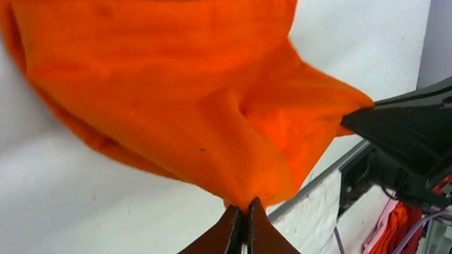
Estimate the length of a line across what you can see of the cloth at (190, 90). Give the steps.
Physical size: about 21.8 cm
Edge pixels: (35, 90), (359, 90)
Size in pixels = 359 - 35 = 324 px
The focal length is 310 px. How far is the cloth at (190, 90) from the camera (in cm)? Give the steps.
Depth = focal length * physical size / size in pixels = 310 * 21.8 / 324 = 20.9 cm
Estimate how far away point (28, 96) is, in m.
0.173
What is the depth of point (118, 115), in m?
0.176
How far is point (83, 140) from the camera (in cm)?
19.3
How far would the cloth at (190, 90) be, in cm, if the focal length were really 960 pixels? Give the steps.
Depth = focal length * physical size / size in pixels = 960 * 21.8 / 324 = 64.6 cm
